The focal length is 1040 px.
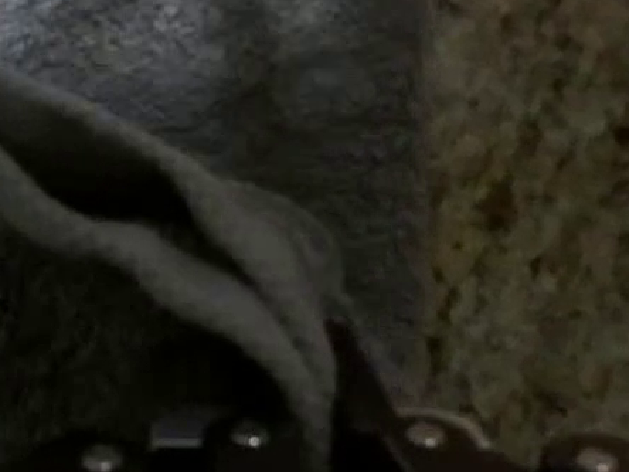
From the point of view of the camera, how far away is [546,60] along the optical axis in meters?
0.320

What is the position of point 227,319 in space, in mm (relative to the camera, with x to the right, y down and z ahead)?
(-12, 11, 142)

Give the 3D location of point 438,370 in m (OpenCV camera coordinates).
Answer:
(0.037, 0.042, 0.337)

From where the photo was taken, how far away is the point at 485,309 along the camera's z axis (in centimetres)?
33.7

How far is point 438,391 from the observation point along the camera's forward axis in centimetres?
33.8

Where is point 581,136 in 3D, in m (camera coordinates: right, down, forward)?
(0.076, -0.029, 0.332)

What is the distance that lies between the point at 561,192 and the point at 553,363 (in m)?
0.057

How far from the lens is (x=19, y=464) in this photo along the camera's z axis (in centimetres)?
11.5

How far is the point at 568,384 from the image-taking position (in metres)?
0.358

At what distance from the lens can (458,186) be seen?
1.053 feet

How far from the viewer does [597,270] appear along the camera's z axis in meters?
0.348

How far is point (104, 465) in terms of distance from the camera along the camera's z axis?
0.382 feet

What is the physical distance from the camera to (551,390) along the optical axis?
1.168 feet

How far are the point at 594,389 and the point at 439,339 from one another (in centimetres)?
6.1
